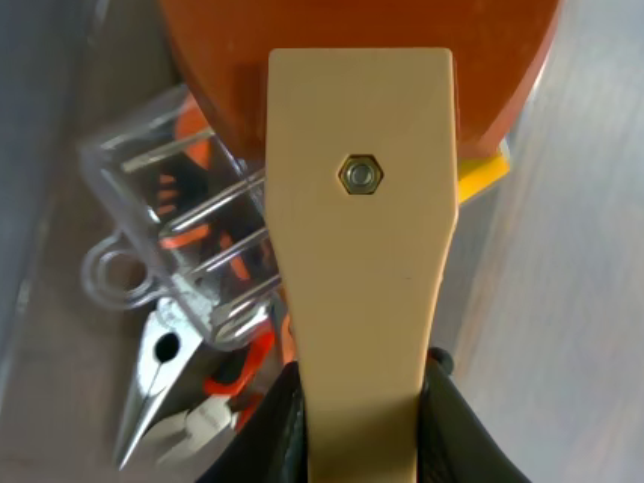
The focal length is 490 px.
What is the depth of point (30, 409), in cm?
15.9
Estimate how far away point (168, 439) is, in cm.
16.9
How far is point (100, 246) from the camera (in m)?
0.16
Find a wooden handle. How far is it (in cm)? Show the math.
Location: (359, 100)
Edges: (279, 265), (442, 265)
Apparent size = 442 − 279 = 163 px
Physical size ≈ 2.6 cm
Depth = focal length × physical size / apparent size = 490 × 2.6 / 163 = 7.8 cm
